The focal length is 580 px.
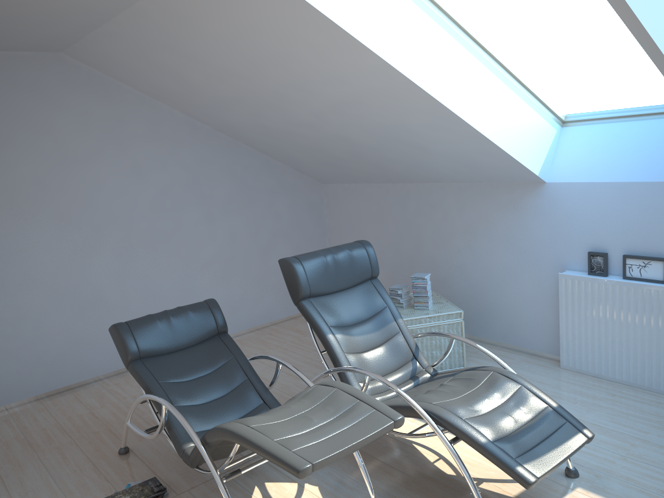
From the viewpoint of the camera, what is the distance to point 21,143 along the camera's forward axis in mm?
4790

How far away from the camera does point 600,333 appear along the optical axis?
14.4 ft

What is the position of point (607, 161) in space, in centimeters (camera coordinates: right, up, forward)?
(206, 66, 430)

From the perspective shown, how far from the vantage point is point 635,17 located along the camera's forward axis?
7.89 ft

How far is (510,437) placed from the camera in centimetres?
292

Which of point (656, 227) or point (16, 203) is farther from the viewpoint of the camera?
point (16, 203)

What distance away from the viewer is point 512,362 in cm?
489

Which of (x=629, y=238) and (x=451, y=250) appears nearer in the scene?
(x=629, y=238)

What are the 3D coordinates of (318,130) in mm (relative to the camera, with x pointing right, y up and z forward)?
(-115, 1027, 4988)

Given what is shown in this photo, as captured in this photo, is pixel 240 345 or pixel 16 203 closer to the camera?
pixel 16 203

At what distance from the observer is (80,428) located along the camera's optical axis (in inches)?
173

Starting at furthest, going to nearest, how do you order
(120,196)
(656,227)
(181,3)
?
(120,196)
(656,227)
(181,3)

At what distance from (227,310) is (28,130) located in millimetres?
2558

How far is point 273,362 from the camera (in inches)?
212

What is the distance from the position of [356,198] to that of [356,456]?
3691 mm

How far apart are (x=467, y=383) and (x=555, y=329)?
178 centimetres

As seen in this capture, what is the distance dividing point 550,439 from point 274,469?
5.46 feet

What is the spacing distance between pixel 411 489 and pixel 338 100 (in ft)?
8.70

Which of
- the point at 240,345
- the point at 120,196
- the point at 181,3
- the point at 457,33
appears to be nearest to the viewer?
the point at 181,3

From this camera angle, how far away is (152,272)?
5.60m

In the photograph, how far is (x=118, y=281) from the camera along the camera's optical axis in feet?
17.7

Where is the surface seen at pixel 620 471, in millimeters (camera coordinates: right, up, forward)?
(1636, -1258, 3256)

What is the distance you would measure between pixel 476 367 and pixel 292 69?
2.30 meters
